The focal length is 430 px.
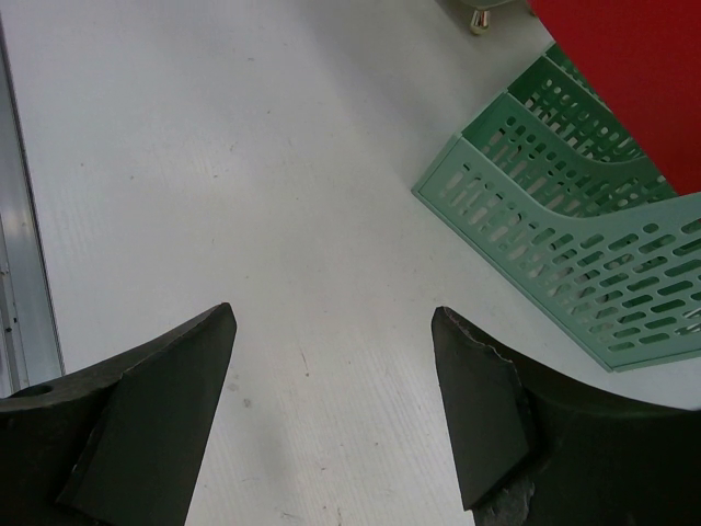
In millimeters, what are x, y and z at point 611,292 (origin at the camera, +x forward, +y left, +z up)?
(333, -204, -18)

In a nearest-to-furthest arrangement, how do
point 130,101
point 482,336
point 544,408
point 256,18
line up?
point 544,408 → point 482,336 → point 130,101 → point 256,18

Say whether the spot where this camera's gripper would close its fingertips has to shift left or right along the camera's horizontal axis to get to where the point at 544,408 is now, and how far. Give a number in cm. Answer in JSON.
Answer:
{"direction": "right", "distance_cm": 3.7}

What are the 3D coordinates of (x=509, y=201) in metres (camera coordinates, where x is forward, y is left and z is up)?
(0.332, -0.123, 0.053)

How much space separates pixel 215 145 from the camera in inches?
14.88

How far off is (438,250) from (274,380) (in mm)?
190

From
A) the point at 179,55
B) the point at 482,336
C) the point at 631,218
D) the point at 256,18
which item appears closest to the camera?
the point at 482,336

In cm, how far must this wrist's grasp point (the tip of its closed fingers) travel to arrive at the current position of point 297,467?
19.4

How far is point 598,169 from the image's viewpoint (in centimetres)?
37.2

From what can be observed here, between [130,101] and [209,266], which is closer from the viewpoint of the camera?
[209,266]

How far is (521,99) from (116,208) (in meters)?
0.40

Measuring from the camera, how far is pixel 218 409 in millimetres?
298

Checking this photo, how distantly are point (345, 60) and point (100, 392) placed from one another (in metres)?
0.46

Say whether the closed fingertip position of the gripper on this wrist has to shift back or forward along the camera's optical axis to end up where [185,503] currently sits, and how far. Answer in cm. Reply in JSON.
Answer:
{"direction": "back", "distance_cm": 3.9}

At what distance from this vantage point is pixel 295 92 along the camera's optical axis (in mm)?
425

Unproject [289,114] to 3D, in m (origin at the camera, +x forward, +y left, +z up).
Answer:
(0.413, 0.059, 0.149)

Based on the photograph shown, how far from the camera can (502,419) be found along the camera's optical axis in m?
0.09

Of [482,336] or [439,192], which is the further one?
[439,192]

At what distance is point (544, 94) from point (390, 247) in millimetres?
227

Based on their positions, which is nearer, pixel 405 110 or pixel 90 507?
pixel 90 507

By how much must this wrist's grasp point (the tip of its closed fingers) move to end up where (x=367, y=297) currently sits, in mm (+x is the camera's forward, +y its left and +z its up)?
(212, -20, -7)

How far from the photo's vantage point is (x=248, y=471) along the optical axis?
0.946 ft

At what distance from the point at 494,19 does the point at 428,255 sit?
0.38 meters

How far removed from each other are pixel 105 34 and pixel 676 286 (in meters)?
0.52

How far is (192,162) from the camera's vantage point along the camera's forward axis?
1.198 feet

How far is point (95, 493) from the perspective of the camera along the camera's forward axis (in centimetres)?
7.1

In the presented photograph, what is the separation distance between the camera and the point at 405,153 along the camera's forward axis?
0.43m
